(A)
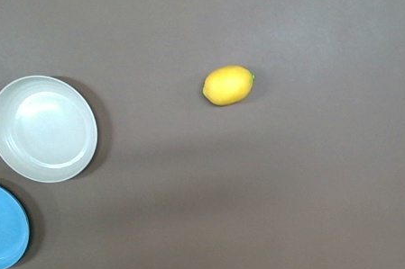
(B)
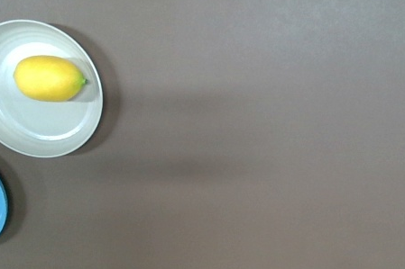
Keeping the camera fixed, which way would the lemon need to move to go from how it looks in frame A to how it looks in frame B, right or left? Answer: Left.
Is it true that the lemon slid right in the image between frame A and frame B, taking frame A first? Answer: No.
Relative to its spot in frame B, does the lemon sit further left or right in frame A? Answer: Right.
